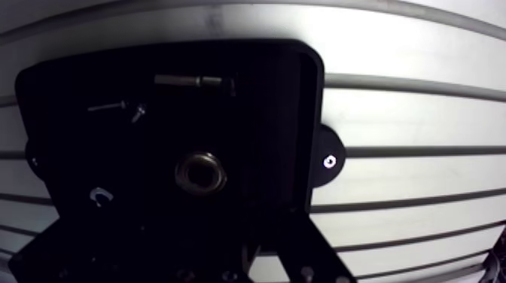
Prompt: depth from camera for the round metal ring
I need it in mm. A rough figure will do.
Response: 184

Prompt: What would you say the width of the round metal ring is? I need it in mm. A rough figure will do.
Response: 33

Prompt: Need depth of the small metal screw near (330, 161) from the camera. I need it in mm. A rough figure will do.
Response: 181

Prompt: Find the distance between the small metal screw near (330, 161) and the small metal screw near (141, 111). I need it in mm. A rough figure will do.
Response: 122

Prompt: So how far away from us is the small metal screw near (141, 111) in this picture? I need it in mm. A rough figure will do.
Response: 164

